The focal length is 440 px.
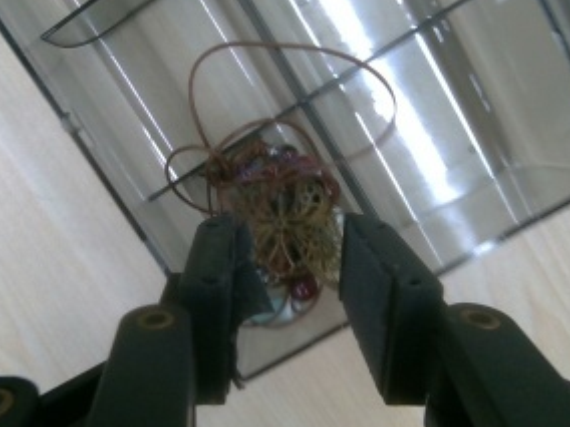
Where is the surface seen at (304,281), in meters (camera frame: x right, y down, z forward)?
(0.006, 0.022, 0.143)

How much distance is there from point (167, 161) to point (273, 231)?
50 mm

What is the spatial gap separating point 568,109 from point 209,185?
13.3 centimetres

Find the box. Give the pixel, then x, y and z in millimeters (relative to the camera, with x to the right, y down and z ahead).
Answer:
(518, 129), at (84, -31, 166)

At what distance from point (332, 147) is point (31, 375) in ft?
0.517

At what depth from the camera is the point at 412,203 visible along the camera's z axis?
16.9cm

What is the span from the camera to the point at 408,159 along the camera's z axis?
16.6 cm

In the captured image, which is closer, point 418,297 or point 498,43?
point 418,297

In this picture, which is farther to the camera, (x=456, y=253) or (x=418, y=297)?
(x=456, y=253)

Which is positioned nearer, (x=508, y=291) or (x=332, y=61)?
(x=332, y=61)

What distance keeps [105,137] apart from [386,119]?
0.343 ft

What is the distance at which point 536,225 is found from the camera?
0.174 meters

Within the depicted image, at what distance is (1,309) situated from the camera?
171mm

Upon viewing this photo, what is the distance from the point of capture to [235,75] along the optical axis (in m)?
0.158

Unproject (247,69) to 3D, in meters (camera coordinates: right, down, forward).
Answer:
(-0.014, -0.052, 0.157)

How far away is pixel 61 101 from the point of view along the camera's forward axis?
6.19 inches

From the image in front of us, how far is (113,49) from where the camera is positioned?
0.154 m

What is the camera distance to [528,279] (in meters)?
0.178
